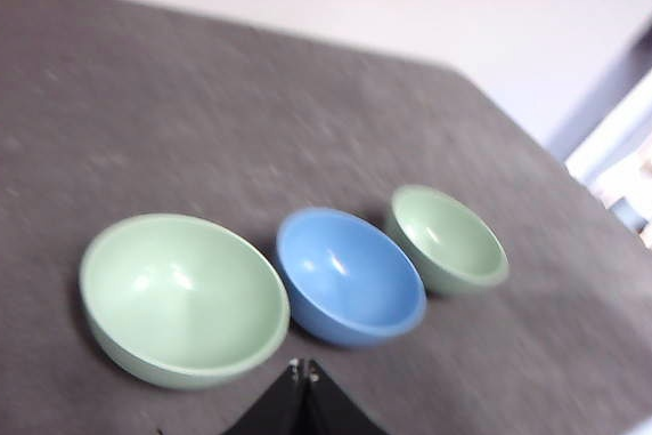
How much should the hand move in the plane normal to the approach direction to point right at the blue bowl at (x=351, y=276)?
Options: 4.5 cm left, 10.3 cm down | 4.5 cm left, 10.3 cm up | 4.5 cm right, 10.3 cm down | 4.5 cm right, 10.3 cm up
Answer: 4.5 cm right, 10.3 cm down
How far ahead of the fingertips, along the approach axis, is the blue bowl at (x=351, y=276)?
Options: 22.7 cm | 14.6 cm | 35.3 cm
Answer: 35.3 cm
